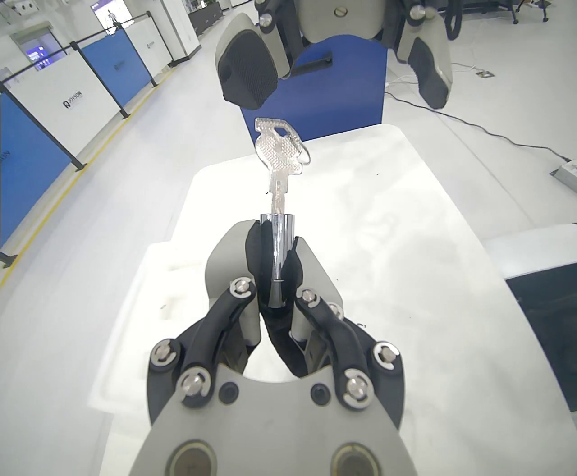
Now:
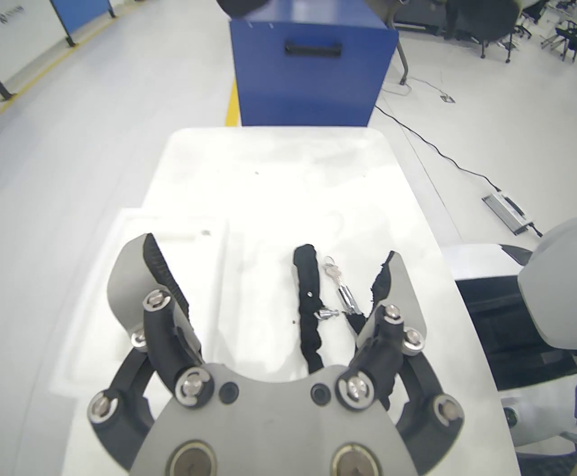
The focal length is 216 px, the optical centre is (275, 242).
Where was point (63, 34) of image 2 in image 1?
[117, 108]
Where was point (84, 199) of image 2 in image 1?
[144, 241]
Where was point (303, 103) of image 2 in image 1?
[308, 118]
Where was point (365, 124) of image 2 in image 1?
[379, 121]
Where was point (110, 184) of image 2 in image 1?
[163, 225]
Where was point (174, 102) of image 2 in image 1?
[209, 145]
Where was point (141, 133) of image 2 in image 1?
[185, 178]
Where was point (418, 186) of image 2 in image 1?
[468, 173]
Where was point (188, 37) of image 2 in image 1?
[216, 87]
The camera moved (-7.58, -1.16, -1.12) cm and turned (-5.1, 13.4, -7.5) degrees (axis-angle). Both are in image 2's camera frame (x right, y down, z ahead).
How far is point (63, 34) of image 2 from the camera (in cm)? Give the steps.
In image 1: (117, 108)
Lens distortion: too large to triangulate
Depth by eye ≈ 248.9 cm
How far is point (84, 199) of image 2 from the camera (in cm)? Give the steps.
In image 1: (144, 241)
Lens distortion: too large to triangulate
Depth by eye ≈ 122.9 cm
